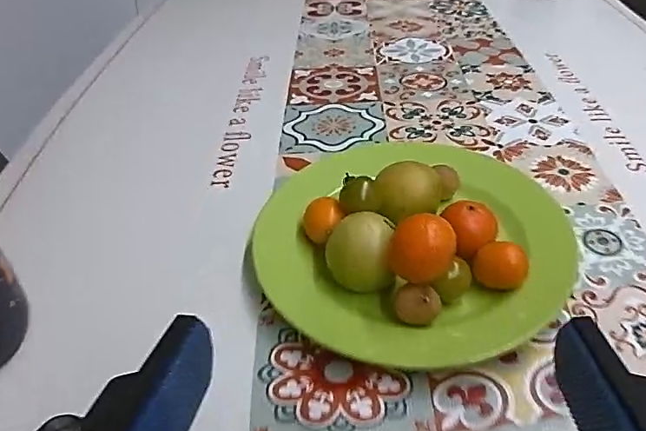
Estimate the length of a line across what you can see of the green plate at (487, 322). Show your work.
Real size ≈ 21.3 cm
Edge pixels: (253, 256), (576, 256)
Apparent size = 576 - 253 = 323 px
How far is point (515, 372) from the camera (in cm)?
28.8
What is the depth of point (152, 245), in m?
0.371
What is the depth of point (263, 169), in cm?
45.2
